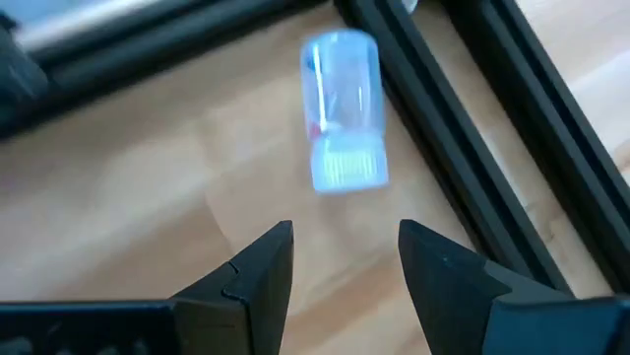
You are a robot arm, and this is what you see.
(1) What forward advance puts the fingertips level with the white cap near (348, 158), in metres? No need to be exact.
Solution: Approx. 0.03 metres.
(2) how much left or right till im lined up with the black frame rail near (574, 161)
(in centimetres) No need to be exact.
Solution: Right: 11 centimetres.
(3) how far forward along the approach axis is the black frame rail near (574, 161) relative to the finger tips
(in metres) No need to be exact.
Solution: Approx. 0.05 metres.
